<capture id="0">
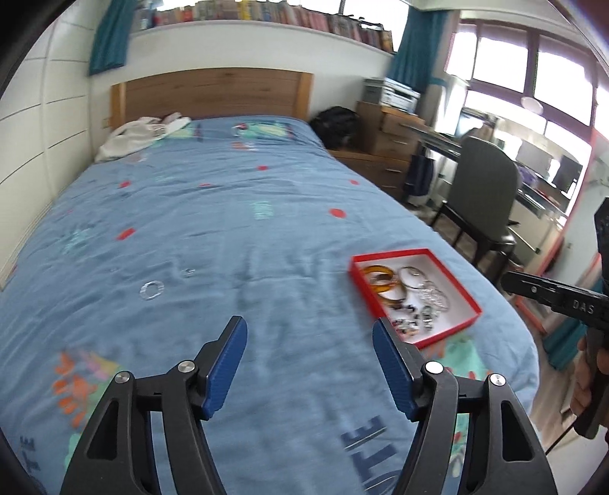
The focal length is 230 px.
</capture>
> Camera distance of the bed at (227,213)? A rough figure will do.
55 cm
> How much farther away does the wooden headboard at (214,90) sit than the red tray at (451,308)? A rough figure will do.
84 cm
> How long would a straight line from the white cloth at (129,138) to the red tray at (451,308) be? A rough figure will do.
164 cm
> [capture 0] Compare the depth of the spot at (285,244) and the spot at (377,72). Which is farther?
The spot at (377,72)
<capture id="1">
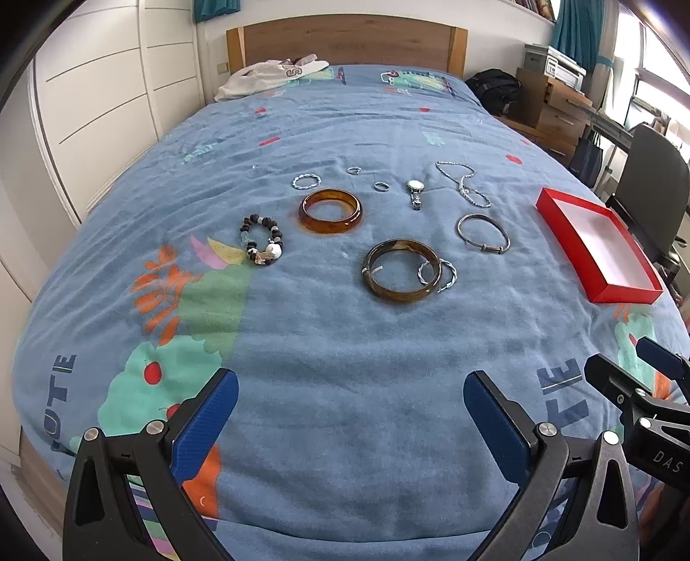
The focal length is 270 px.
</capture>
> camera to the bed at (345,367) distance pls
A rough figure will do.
19 cm
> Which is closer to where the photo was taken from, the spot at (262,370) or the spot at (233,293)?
The spot at (262,370)
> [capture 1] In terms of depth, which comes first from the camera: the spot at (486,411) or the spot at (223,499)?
The spot at (486,411)
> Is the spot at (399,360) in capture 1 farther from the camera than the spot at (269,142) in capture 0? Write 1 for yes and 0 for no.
0
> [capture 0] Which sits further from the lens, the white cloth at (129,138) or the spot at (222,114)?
The spot at (222,114)
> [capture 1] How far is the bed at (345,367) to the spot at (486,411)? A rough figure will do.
12 cm
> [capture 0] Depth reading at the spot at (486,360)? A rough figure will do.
31 cm
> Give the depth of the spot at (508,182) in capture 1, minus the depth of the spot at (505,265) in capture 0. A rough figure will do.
-75 cm
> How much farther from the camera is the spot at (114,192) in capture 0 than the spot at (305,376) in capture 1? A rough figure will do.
38 cm
